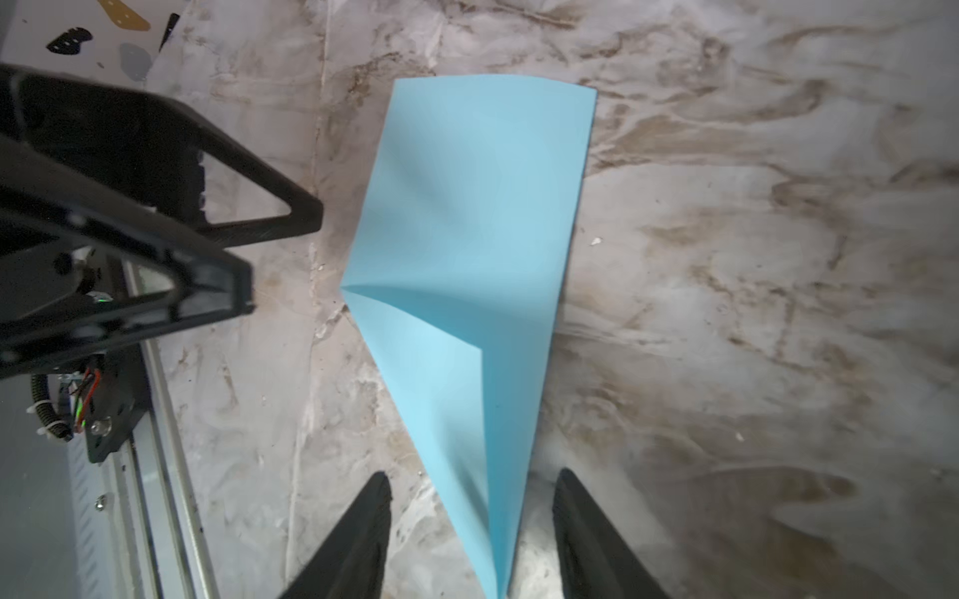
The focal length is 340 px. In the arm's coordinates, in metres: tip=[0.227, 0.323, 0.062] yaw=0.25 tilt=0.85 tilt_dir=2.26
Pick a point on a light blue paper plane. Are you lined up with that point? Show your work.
Light blue paper plane: at (461, 246)
Going straight down, the gripper lands at: (518, 463)
Error right in the image ~ -0.019 m
Error up in the image ~ 0.085 m
Image right, in the arm's axes = (cos(yaw), sin(yaw)) = (cos(0.25), sin(0.25)) = (0.969, 0.247)
Image up, in the arm's axes = (-sin(yaw), cos(yaw)) = (-0.247, 0.969)
Move = error right * image right + error up * image up = -0.019 * (0.969, 0.247) + 0.085 * (-0.247, 0.969) = (-0.039, 0.078) m
Goal = tip + move = (0.227, 0.323) + (-0.039, 0.078) = (0.188, 0.401) m
Length of the move = sqrt((-0.039)**2 + 0.078**2) = 0.087 m
Lined up (within 0.02 m)? 0.087 >= 0.02, so no
